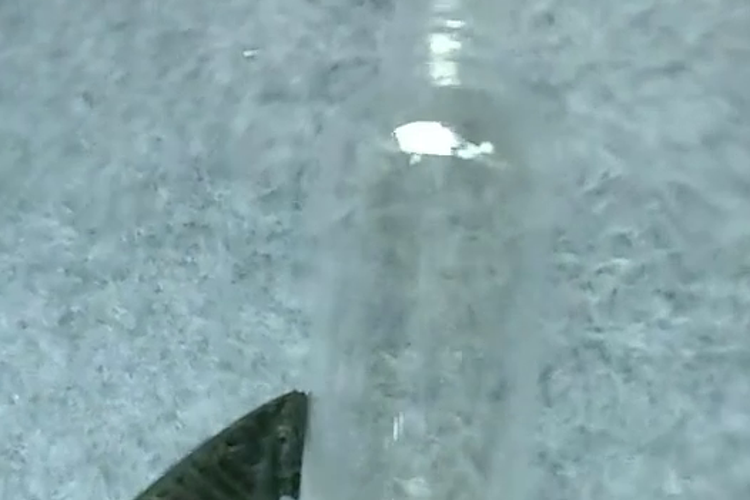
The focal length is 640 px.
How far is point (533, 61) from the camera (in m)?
0.12
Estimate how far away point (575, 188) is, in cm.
12.2
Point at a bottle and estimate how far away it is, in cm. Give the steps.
Location: (428, 221)
Edge pixels: (312, 290), (539, 297)
Size in the image = sqrt((539 - 312)**2 + (297 - 290)**2) = 227 px
Real size ~ 4.9 cm
Depth = focal length * real size / size in the image = 640 * 4.9 / 227 = 13.8 cm
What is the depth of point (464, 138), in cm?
13.5
